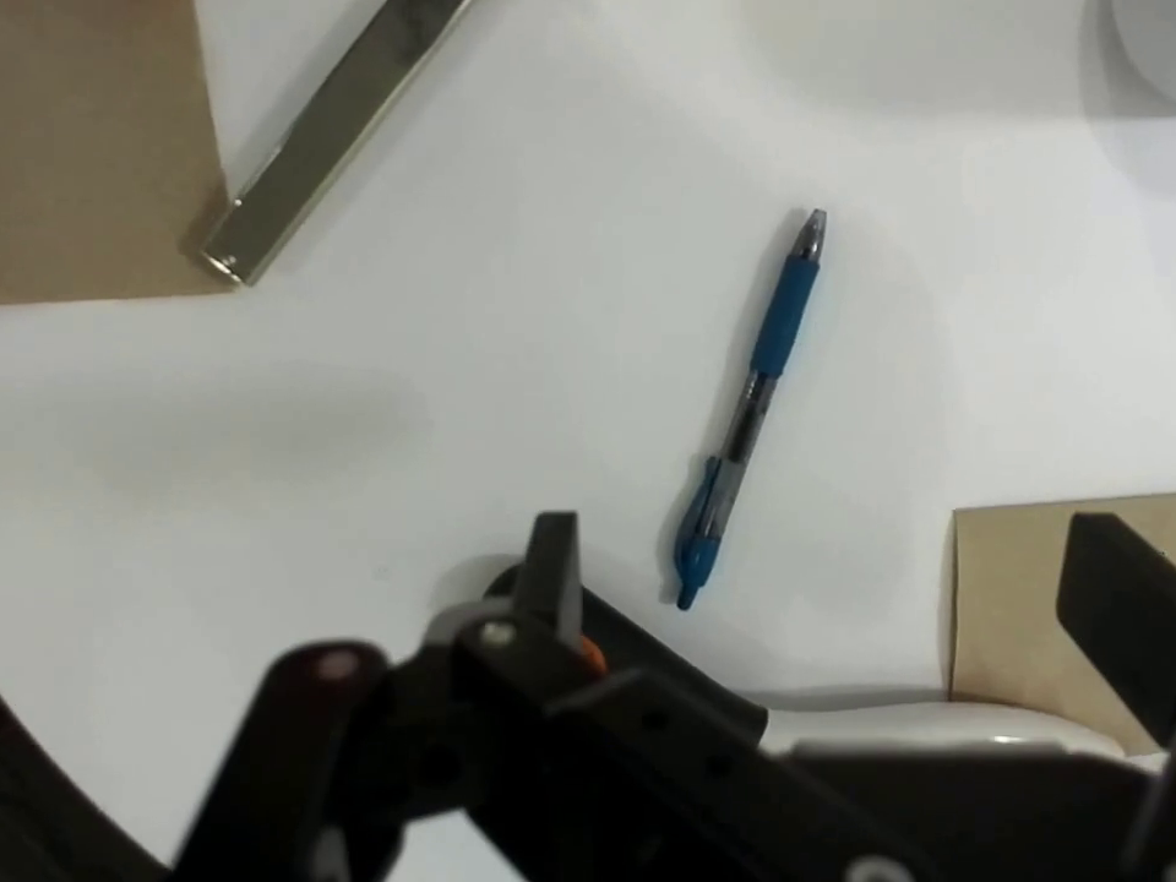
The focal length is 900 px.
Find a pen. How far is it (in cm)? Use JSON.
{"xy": [698, 537], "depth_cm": 30.8}
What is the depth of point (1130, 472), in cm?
32.5
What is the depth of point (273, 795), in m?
0.087
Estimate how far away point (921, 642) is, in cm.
33.7
